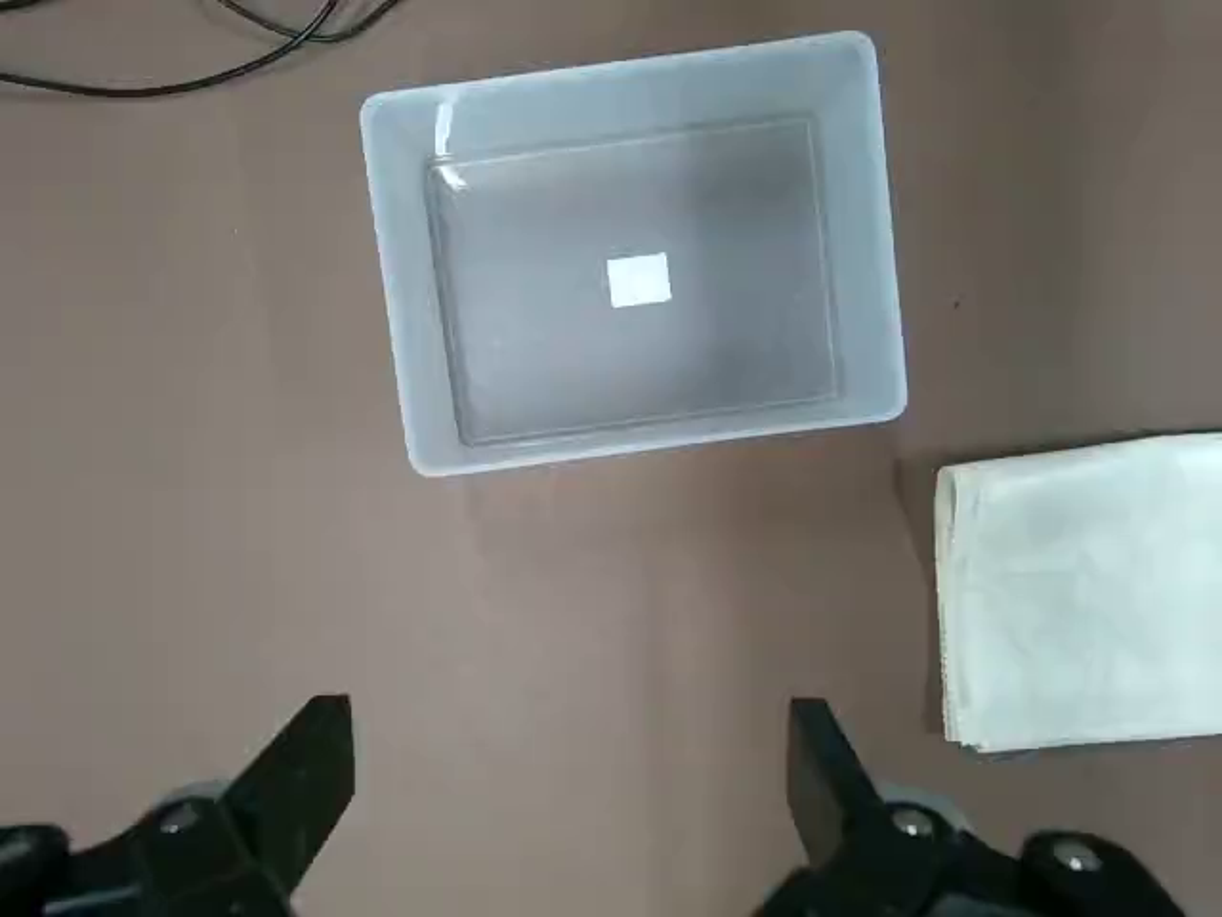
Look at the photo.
The small white label near x=638, y=277 has a width of 0.044m.
The straight-line distance between the small white label near x=638, y=277 and the cloth near x=1079, y=554 is 0.400m.
